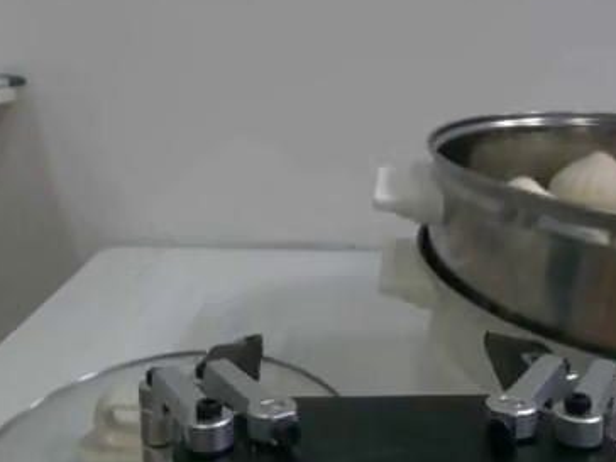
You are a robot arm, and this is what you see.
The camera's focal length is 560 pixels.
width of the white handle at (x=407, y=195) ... 4.2 centimetres
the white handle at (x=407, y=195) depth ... 34.7 centimetres
